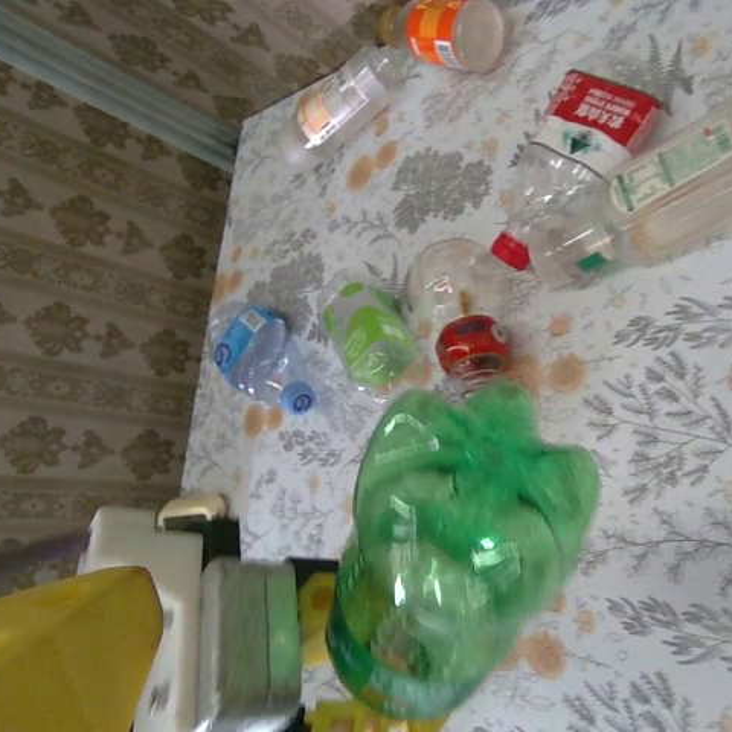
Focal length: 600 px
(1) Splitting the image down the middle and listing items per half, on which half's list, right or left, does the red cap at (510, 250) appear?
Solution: right
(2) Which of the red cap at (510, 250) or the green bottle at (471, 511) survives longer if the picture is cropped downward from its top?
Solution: the green bottle
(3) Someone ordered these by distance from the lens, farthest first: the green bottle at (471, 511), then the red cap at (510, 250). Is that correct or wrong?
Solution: wrong
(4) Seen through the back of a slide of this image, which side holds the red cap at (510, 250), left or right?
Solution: left
